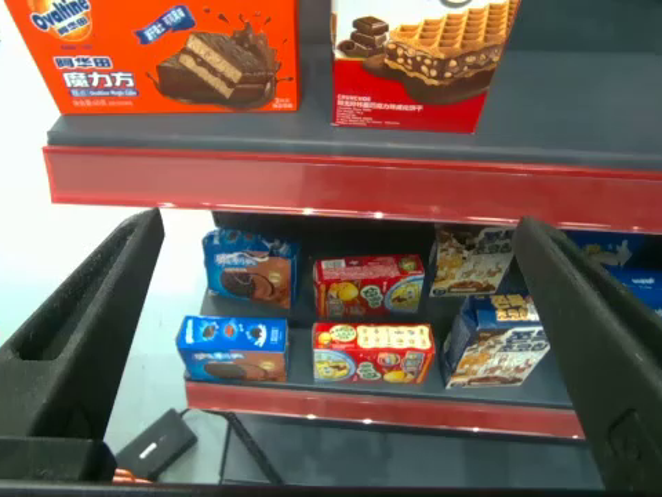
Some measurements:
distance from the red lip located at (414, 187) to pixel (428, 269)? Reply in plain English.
My estimate is 14.5 in.
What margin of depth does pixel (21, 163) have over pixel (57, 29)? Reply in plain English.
Around 48.1 in deeper.
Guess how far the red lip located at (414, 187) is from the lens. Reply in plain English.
Estimated at 12.0 in.
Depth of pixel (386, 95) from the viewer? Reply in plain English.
About 11.5 in from the camera.
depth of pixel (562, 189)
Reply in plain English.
It's roughly 12.0 in from the lens.
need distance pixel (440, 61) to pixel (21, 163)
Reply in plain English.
That's roughly 65.6 in.
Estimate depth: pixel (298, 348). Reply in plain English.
Roughly 24.9 in from the viewpoint.
